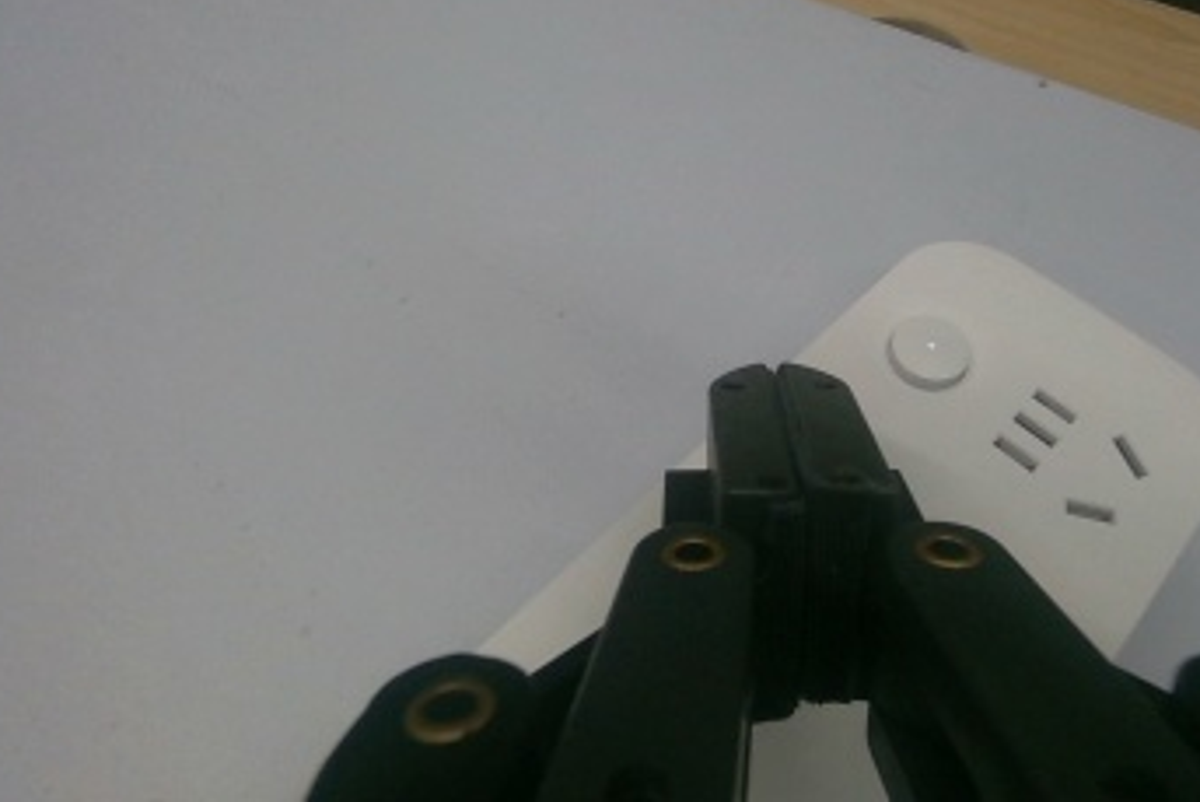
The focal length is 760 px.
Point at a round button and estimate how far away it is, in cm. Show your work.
Pixel: (928, 351)
Endpoints: (890, 351), (970, 351)
Apparent size = 970 - 890 = 80 px
Actual size ≈ 1.4 cm
Distance = focal length × actual size / apparent size = 760 × 1.4 / 80 = 13.3 cm
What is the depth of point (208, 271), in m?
0.176
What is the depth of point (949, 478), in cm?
12.2
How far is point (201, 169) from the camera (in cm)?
19.2
